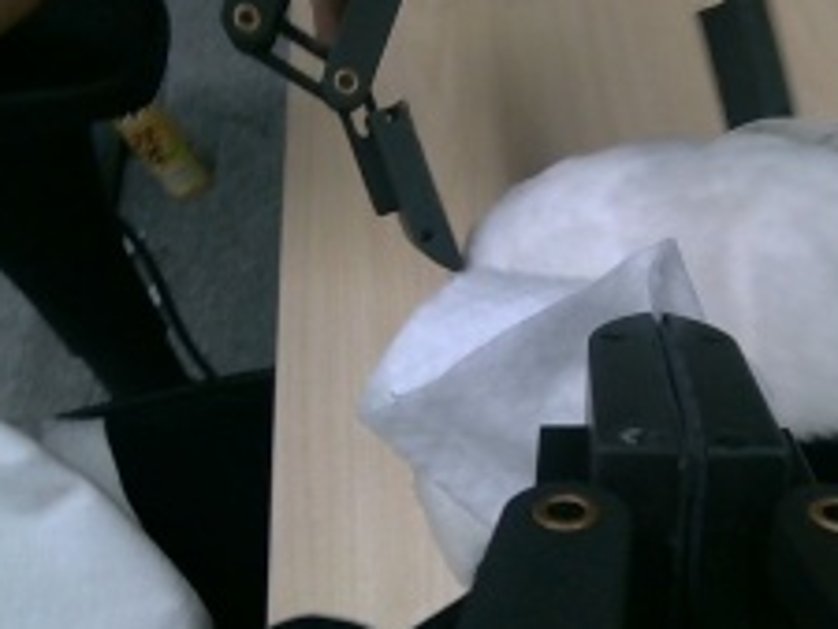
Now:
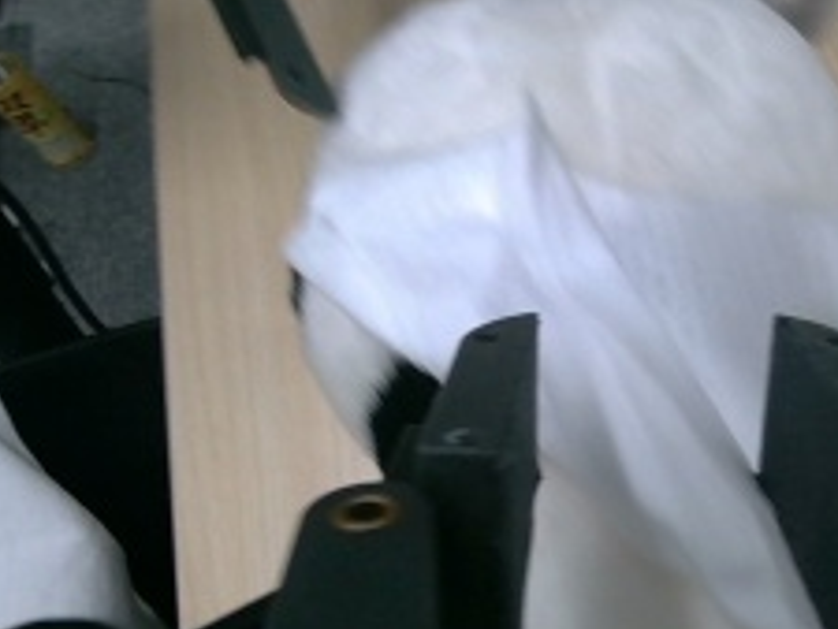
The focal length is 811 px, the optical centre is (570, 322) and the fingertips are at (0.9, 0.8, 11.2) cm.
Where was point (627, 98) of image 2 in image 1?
[769, 294]
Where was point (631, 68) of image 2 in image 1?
[773, 260]
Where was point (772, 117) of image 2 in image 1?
out of view
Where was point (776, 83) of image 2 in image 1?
out of view
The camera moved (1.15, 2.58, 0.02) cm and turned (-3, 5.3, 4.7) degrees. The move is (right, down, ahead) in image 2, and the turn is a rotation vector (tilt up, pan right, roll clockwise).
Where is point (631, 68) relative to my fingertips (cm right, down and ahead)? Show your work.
Same point in image 1: (773, 260)
Lens distortion: small
Corrected for the turn = (773, 260) rotated by (3, -5.3, -4.7) degrees = (689, 205)
Disparity in y = 205 - 68 = 137 px
Pixels from centre = 205 - 322 = -117 px
Depth = (focal length * move down - pixels from centre * move ahead) / disparity = (811 * 2.58 - (-117) * 0.02) / 137 = (2092.38 - (-2.34)) / 137 = 2094.72 / 137 = 15.3 cm
Right of the camera = (x - centre x) * depth / focal length = (631 - 570) * 15.3 / 811 = 1.2 cm
Down from the camera = (y - centre y) * depth / focal length = (68 - 322) * 15.3 / 811 = -4.8 cm
From the fingertips = (right, down, depth) - fingertips = (1.2, -4.8, 15.3) - (0.9, 0.8, 11.2) = (0.3, -5.6, 4.1) cm
Between the fingers? no
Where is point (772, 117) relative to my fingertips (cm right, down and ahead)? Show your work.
Same point in image 1: out of view, so can't triangulate
Depth ~ 16.4 cm
Right of the camera = (x - centre x) * depth / focal length = (772 - 570) * 16.4 / 811 = 4.1 cm
Down from the camera = (y - centre y) * depth / focal length = (117 - 322) * 16.4 / 811 = -4.1 cm
From the fingertips = (right, down, depth) - fingertips = (4.1, -4.1, 16.4) - (0.9, 0.8, 11.2) = (3.2, -4.9, 5.2) cm
Between the fingers? no
